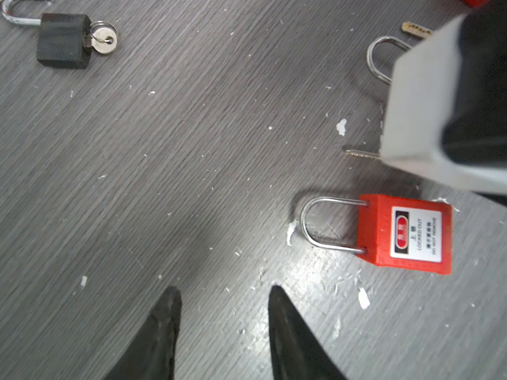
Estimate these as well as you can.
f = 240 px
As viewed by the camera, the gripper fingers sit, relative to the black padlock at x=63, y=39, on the right.
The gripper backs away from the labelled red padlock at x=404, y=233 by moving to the left.
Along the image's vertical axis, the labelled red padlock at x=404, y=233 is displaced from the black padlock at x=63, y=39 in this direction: down.
